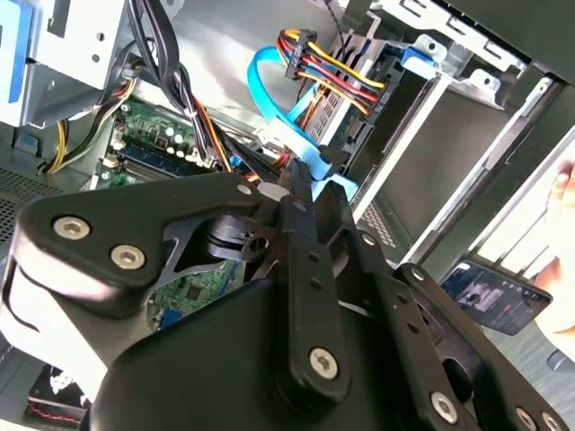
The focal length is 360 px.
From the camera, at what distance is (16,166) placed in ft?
1.041

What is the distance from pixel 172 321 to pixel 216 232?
0.359m

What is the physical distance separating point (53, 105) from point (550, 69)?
0.849 feet

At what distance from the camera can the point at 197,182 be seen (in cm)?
10.3

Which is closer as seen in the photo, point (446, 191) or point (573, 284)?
point (446, 191)

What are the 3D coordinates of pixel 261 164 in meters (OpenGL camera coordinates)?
(-0.020, 0.039, -0.289)

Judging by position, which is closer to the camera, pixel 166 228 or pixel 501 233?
pixel 166 228

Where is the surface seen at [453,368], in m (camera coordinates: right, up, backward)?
(0.047, -0.043, -0.098)

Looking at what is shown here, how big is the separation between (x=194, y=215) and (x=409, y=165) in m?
0.252

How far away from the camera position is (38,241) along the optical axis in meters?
0.063

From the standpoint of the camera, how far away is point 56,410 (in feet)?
0.954

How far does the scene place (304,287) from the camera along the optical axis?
0.262 feet

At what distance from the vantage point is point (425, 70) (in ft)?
0.566

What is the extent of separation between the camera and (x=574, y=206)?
0.369 metres

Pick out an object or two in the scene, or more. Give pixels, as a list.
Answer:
- blue flat cable [257,88]

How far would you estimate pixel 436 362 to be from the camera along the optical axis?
7.7 cm

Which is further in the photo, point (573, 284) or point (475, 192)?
point (573, 284)

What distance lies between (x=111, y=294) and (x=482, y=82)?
19.4 centimetres
